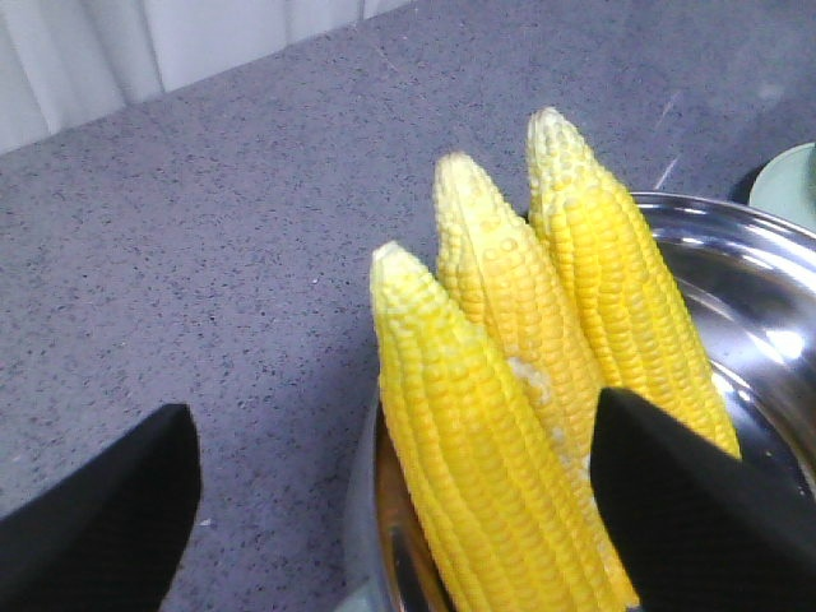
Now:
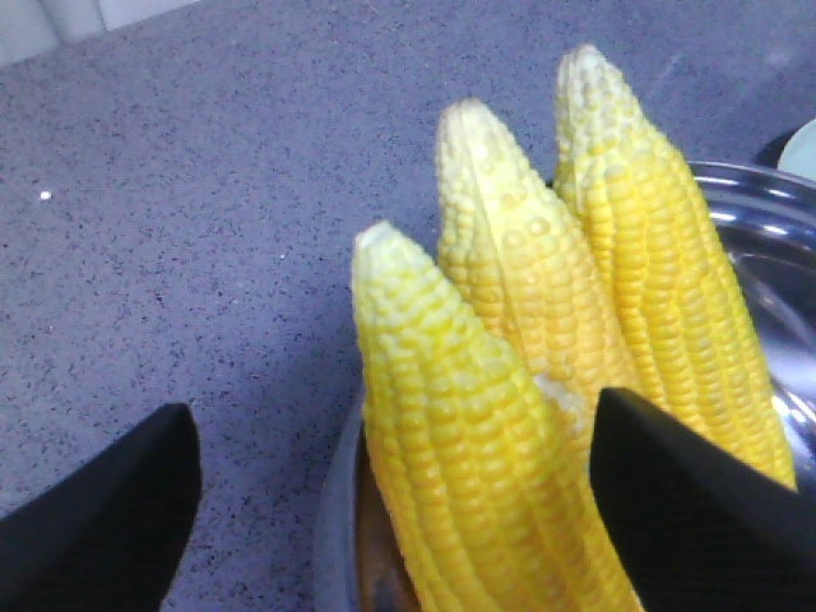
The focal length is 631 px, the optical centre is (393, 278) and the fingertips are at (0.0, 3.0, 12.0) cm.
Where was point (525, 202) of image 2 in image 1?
[499, 227]
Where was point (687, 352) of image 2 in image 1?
[636, 343]
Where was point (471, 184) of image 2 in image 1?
[458, 214]
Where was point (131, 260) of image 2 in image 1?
[189, 287]
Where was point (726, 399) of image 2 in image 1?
[669, 381]
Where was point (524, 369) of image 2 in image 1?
[498, 350]
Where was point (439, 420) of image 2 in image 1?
[431, 379]
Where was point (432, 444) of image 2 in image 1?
[427, 397]
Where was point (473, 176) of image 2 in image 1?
[460, 208]
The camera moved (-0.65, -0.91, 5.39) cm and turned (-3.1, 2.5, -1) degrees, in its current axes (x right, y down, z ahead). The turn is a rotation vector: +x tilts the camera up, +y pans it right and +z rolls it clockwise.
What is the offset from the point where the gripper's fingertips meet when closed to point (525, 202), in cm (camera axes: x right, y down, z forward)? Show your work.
Same point in image 1: (499, 227)
Lens distortion: small
Corrected for the turn = (499, 227) rotated by (3.1, -2.5, 1) degrees = (473, 195)
Parallax in x = 473 − 525 = -52 px
Pixels from centre = 473 − 393 = 80 px
Depth = (focal length × move right − pixels from centre × move ahead) / parallax = (631 × (-0.65) − 80 × 5.39) / (-52) = (-410.15 − 431.2) / (-52) = -841.35 / (-52) = 16.2 cm
Right of the camera = (x − centre x) × depth / focal length = (525 − 393) × 16.2 / 631 = 3.4 cm
Down from the camera = (y − centre y) × depth / focal length = (202 − 278) × 16.2 / 631 = -2.0 cm
Offset = (right, down, depth) − fingertips = (3.4, -2.0, 16.2) − (0.0, 3.0, 12.0) = (3.4, -5.0, 4.2) cm
Between the fingers? no
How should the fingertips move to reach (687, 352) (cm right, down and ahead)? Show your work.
Same point in image 1: (636, 343)
Lens distortion: small
Corrected for the turn = (636, 343) rotated by (3.1, -2.5, 1) degrees = (603, 312)
Parallax in x = 603 − 687 = -84 px
Pixels from centre = 603 − 393 = 210 px
Depth = (focal length × move right − pixels from centre × move ahead) / parallax = (631 × (-0.65) − 210 × 5.39) / (-84) = (-410.15 − 1131.9) / (-84) = -1542.05 / (-84) = 18.4 cm
Right of the camera = (x − centre x) × depth / focal length = (687 − 393) × 18.4 / 631 = 8.6 cm
Down from the camera = (y − centre y) × depth / focal length = (352 − 278) × 18.4 / 631 = 2.2 cm
Offset = (right, down, depth) − fingertips = (8.6, 2.2, 18.4) − (0.0, 3.0, 12.0) = (8.6, -0.8, 6.4) cm
Between the fingers? no
